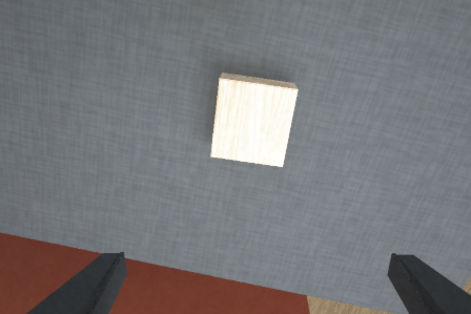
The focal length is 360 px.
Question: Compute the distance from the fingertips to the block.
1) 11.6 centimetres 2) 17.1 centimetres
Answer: 2)

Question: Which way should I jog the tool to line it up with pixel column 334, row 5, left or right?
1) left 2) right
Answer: 2)

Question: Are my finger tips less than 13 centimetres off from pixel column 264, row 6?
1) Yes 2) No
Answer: 2)

